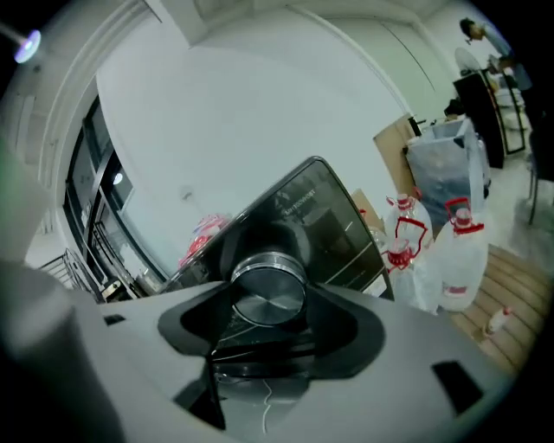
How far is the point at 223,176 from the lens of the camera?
814 mm

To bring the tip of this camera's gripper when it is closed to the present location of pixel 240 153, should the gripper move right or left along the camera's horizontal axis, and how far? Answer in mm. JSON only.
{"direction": "left", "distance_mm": 191}

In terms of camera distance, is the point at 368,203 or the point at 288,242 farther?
the point at 368,203

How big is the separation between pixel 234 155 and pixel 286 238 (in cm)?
84.3

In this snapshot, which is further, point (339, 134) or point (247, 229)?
point (339, 134)

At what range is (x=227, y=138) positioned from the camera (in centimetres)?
74.7

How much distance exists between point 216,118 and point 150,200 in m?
0.829

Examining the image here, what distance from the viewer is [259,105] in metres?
0.686

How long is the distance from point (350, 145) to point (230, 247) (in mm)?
1020

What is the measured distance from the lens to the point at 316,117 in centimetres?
70.4

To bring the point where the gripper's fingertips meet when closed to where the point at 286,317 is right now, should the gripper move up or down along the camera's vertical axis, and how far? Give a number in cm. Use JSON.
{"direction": "down", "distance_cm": 2.5}

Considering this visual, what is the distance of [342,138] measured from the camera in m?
0.736

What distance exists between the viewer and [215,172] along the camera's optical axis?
80.6 centimetres

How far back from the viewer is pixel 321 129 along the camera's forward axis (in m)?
0.726

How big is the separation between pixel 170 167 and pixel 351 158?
129.0 centimetres

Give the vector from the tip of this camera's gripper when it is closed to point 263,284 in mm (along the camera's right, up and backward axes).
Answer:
(2, 8, 19)

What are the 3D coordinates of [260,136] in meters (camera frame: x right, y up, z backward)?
(-0.070, 0.536, -0.745)

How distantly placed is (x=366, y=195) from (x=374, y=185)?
106 millimetres

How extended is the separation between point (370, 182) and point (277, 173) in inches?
27.35

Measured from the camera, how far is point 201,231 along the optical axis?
35.5cm

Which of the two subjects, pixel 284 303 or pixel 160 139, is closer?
pixel 284 303

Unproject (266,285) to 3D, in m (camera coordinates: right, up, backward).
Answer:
(-0.004, -0.047, -0.087)

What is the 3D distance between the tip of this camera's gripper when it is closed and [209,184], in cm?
88.4

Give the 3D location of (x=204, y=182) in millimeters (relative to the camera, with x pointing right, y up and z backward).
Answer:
(-455, 258, -824)

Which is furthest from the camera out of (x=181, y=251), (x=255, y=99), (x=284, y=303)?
(x=181, y=251)

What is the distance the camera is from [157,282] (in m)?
1.435

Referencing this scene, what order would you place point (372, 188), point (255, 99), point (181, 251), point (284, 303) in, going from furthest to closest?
1. point (181, 251)
2. point (372, 188)
3. point (255, 99)
4. point (284, 303)
